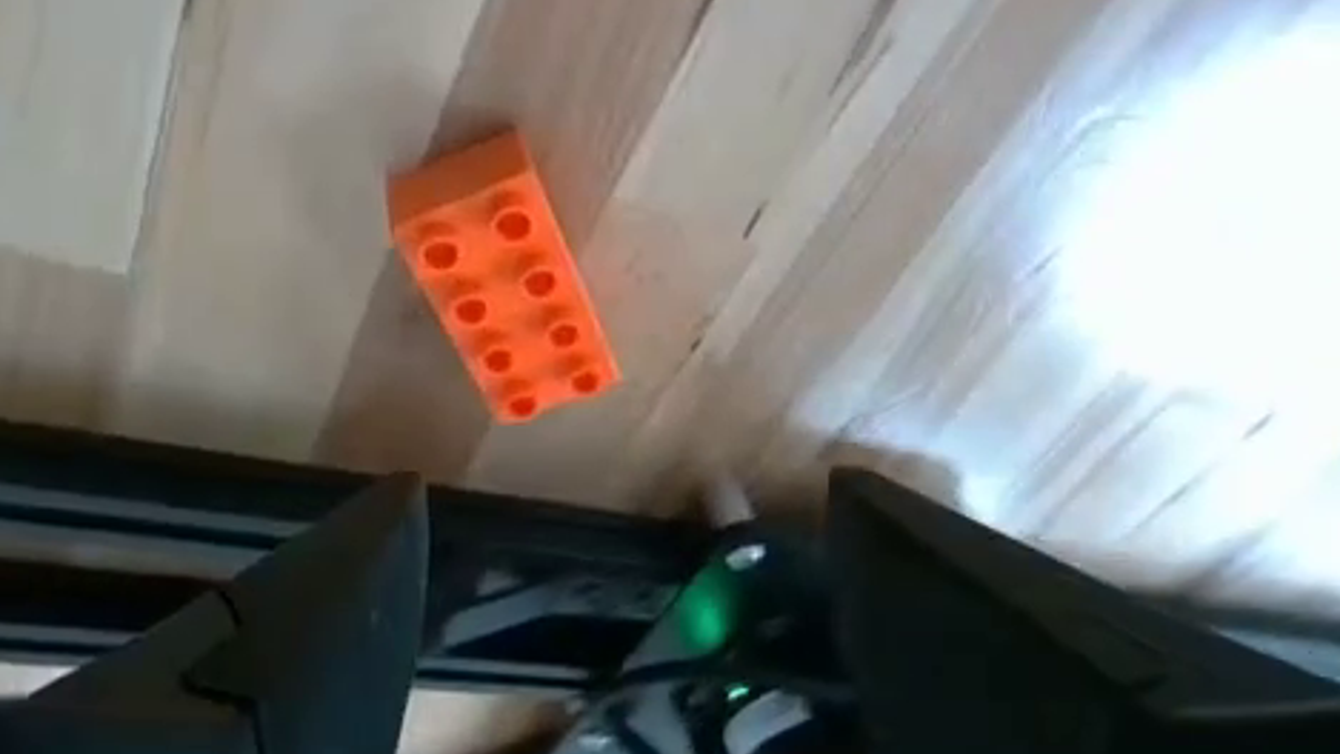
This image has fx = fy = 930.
- the orange-red block @ (x=478, y=232) width, estimated: 1.3 inches.
